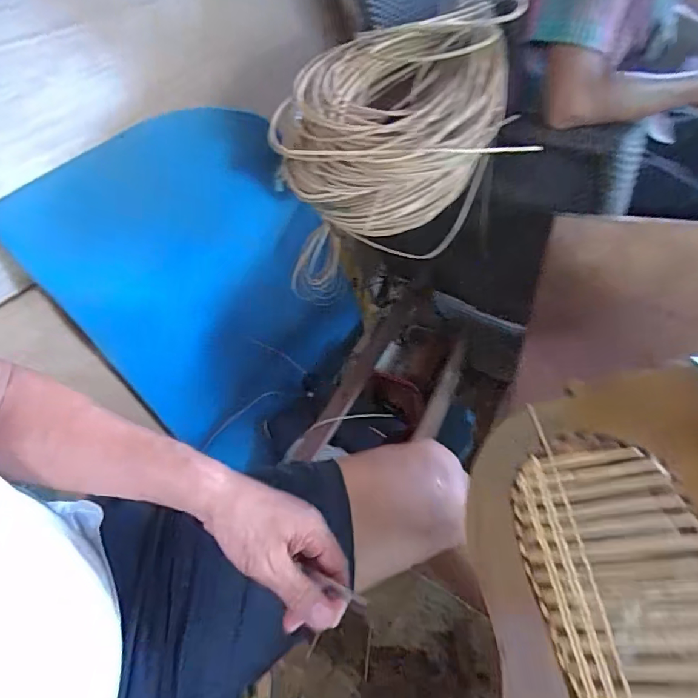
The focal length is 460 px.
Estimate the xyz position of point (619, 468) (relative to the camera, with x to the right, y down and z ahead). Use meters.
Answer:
(0.218, 0.094, 0.392)

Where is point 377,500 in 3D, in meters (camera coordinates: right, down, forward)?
(0.028, 0.160, 0.506)

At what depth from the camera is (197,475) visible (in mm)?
377

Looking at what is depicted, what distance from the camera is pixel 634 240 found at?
0.667 m

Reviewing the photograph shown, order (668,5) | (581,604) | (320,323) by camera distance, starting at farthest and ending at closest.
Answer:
(320,323), (668,5), (581,604)

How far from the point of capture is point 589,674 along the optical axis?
1.090ft

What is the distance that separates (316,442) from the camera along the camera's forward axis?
780 mm

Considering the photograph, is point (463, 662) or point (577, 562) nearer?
point (577, 562)

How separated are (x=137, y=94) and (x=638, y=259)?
2.641 feet

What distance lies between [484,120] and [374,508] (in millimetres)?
476

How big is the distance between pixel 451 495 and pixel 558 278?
0.444 meters

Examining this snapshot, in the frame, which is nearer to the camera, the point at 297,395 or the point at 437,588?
the point at 437,588

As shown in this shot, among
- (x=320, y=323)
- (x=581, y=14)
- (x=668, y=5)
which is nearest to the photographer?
(x=581, y=14)

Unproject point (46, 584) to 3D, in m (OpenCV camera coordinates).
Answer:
(-0.235, 0.181, 0.359)

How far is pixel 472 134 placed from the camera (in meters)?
0.563

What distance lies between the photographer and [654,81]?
1.995ft

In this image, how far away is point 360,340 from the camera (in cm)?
108.3

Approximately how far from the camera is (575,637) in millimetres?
346

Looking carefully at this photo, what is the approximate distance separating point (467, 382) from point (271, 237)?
572 mm

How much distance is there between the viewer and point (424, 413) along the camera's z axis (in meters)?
0.997

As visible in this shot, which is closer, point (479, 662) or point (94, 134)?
point (94, 134)

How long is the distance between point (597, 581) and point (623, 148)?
530mm

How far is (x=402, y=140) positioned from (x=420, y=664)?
2.592 feet
